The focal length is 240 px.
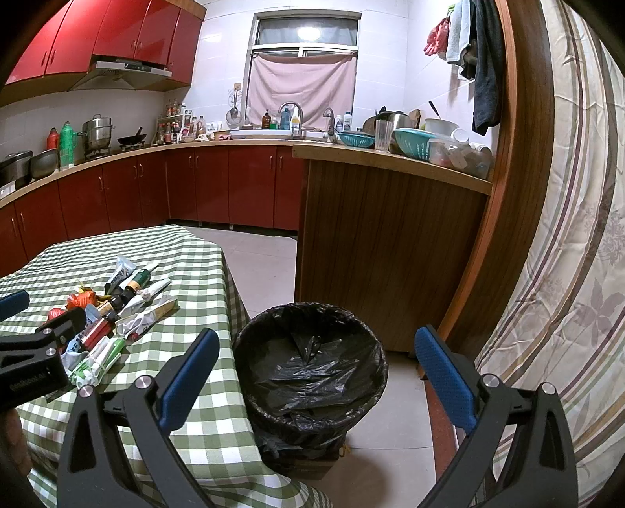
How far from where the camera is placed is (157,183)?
170.6 centimetres

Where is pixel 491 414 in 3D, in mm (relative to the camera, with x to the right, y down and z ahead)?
(54, 47, 45)

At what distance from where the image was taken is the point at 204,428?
0.503ft

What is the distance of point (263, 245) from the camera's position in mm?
1844

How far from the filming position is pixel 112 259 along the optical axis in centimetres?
37.8

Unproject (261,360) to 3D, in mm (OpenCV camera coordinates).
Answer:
(-80, 166, 347)

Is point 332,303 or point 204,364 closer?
point 204,364

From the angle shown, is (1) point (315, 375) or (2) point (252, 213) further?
(2) point (252, 213)

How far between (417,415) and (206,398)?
83.7 cm

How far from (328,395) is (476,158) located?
0.700 meters

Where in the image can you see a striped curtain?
(568, 274)

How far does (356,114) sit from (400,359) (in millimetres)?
2016

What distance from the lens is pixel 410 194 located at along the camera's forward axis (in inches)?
24.20

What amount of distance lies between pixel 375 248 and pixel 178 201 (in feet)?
6.222

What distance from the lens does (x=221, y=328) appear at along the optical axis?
26.6cm

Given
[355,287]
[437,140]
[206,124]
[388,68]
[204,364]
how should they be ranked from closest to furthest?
[204,364], [437,140], [355,287], [388,68], [206,124]

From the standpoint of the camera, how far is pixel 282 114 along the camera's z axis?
202.7cm

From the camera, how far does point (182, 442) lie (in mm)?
135

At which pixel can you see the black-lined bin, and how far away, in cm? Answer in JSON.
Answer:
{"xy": [309, 368], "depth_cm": 38.0}
